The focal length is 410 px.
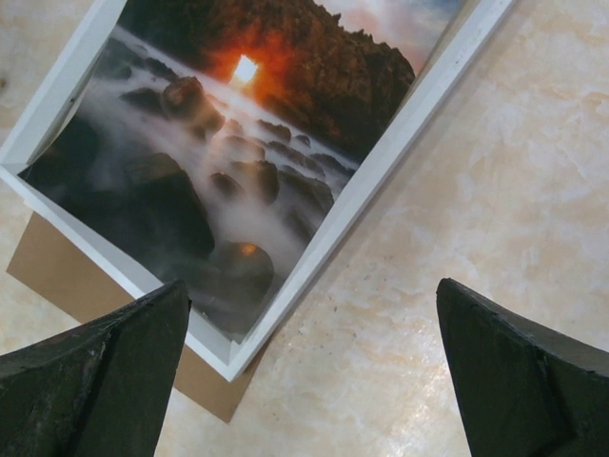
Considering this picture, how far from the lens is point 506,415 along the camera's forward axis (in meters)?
0.092

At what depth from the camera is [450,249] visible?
1.166ft

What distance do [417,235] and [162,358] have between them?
28.1 cm

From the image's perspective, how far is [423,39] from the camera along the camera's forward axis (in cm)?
36.7

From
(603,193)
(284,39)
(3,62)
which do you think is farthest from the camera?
(3,62)

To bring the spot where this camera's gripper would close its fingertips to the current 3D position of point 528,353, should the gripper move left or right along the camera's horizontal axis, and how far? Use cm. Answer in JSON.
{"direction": "right", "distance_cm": 4.3}

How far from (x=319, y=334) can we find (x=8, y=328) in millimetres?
358

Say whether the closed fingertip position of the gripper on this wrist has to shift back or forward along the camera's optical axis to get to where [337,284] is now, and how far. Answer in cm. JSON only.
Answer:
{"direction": "forward", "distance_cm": 23.1}

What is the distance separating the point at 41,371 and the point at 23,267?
48.0 centimetres

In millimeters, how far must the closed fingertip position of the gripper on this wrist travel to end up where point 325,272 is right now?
235

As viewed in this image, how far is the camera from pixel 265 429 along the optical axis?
1.279ft

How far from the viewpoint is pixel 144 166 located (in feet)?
1.414

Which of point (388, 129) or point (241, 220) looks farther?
point (241, 220)

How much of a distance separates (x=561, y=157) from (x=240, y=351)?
0.325 meters

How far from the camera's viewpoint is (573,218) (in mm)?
331

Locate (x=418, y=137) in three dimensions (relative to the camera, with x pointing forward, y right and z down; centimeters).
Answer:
(36.7, 10.3, -8.2)

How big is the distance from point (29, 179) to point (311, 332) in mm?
332

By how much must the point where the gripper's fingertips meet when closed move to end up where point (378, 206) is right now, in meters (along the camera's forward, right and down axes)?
(0.225, 0.064, -0.042)

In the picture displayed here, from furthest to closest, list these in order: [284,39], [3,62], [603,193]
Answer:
[3,62], [284,39], [603,193]

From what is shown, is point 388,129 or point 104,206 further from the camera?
point 104,206

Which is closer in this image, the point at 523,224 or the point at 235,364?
the point at 523,224

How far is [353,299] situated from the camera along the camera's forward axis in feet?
1.230

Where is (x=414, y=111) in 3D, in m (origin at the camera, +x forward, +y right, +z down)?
(0.343, 0.093, -0.098)

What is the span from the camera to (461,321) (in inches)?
4.77

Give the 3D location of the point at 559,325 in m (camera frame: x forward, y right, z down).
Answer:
(0.330, 0.213, 0.081)

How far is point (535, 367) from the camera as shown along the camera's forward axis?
7.9 centimetres

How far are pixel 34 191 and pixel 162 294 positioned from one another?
1.284ft
